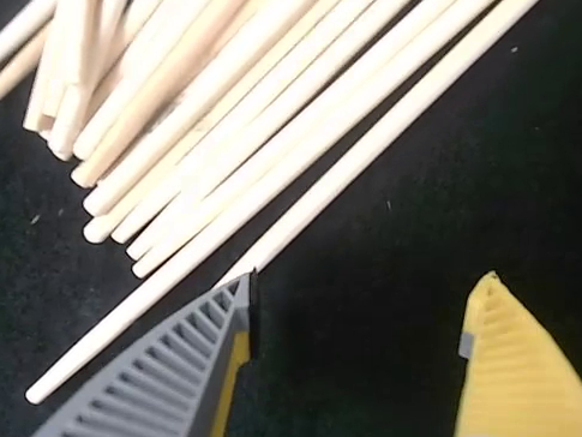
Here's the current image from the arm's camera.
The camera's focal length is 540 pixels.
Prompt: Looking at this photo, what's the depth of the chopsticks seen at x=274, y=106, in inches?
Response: 5.3

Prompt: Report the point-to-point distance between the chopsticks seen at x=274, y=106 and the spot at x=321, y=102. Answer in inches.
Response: 0.5

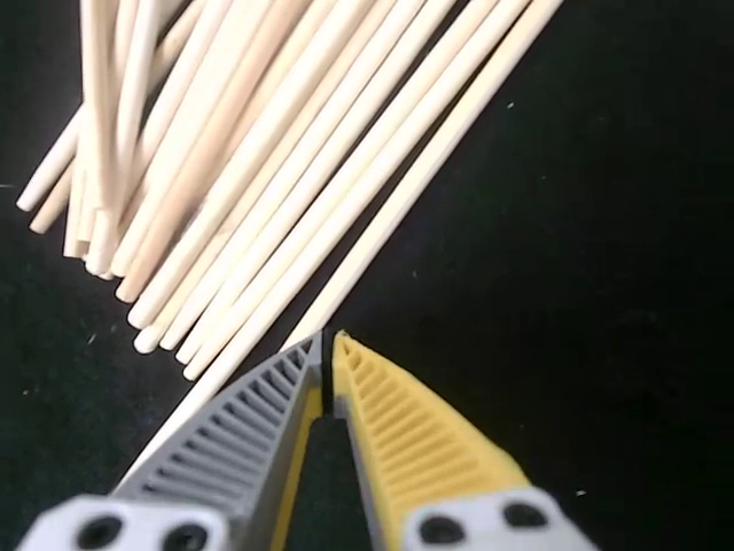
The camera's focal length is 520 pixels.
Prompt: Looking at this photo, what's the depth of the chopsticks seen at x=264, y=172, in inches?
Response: 5.4

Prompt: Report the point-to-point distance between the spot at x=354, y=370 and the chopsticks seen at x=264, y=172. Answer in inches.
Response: 2.2

